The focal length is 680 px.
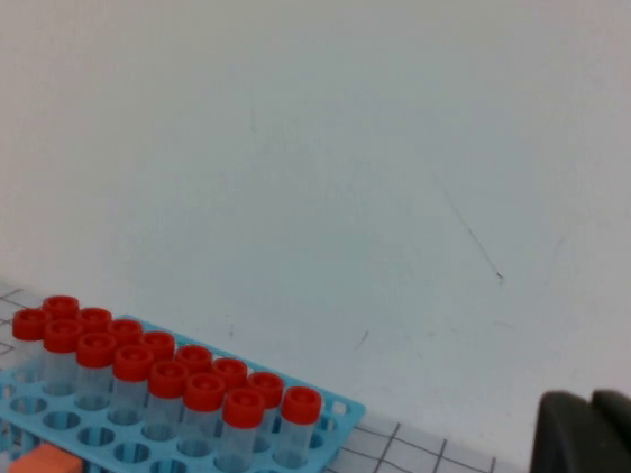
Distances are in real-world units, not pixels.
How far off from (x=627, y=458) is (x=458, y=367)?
1.795 ft

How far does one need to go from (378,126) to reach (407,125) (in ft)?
0.080

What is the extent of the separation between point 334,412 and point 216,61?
13.12 inches

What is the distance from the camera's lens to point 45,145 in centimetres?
71.9

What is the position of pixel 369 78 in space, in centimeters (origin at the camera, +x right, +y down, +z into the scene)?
(4.6, -13.5, 58.2)

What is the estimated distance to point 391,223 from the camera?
0.605 meters

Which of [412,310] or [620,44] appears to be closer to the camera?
[620,44]

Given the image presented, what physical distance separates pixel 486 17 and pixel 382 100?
0.104 meters

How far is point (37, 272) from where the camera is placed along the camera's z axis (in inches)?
30.32

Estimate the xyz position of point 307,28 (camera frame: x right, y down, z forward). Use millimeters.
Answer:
(-7, -180, 592)

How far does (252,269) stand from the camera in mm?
666

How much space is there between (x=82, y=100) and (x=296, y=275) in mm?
282

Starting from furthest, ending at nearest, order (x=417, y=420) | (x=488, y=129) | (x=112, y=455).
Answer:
(x=417, y=420) > (x=488, y=129) > (x=112, y=455)

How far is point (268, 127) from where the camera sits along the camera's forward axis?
2.043 feet

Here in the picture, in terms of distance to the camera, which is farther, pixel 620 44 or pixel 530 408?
pixel 530 408

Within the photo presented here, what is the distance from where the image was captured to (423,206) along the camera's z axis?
591 millimetres

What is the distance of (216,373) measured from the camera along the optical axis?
483 mm

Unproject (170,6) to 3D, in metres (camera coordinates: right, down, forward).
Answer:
(-0.135, -0.214, 0.636)

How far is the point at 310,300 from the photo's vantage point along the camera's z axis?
652 millimetres

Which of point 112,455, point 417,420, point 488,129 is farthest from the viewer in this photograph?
point 417,420

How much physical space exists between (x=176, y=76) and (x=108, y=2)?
3.93 inches

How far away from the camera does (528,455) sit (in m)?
0.618
